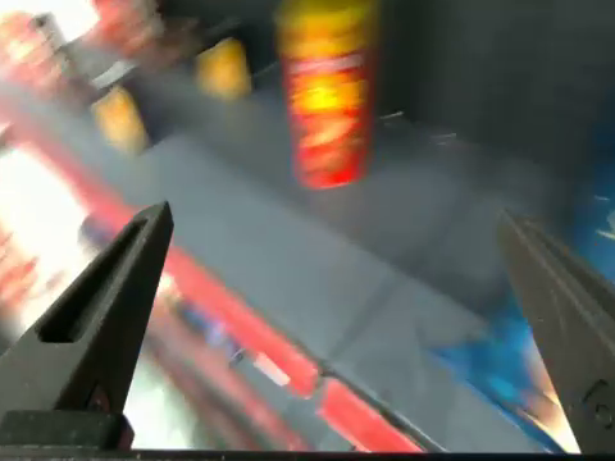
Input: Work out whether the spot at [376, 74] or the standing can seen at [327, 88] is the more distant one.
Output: The spot at [376, 74]
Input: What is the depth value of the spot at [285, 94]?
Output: 0.639 m
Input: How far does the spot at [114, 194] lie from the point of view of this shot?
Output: 0.534 m
